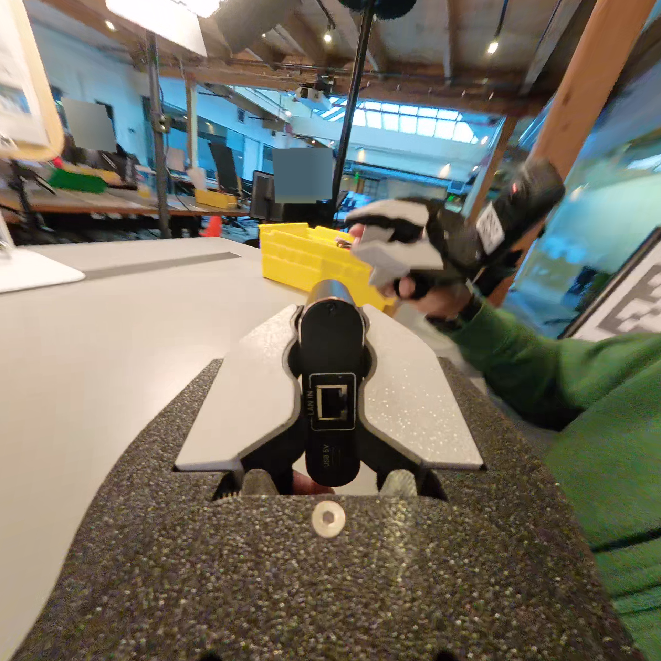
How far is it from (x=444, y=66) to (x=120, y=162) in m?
4.85

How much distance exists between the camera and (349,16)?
158.67 inches

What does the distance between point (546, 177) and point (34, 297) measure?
550 mm

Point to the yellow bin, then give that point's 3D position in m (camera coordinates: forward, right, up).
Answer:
[300,256], at (0.531, -0.057, 0.141)

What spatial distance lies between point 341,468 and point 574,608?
0.223 feet

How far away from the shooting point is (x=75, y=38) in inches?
194.52

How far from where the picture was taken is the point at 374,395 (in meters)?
0.08

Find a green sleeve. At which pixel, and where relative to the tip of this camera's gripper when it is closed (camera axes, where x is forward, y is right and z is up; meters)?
(536, 375), offset (0.202, 0.258, -0.066)

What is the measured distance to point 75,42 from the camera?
4.97m

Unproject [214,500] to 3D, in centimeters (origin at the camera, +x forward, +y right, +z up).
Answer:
(5.7, -2.4, -3.5)

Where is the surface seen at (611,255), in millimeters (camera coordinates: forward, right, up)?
(3060, 3098, 823)

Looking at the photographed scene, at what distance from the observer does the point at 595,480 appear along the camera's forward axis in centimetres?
20.8

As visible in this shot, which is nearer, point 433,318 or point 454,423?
point 454,423

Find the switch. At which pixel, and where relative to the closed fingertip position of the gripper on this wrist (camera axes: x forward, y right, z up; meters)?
[332,390], offset (-0.048, 0.001, -0.031)

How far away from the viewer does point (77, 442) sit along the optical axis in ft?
0.62

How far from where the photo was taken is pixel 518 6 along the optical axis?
3.29 meters

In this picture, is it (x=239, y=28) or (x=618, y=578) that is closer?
(x=618, y=578)

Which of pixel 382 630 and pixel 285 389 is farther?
pixel 285 389

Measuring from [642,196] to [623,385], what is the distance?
13.747ft

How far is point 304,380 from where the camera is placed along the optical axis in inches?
3.75
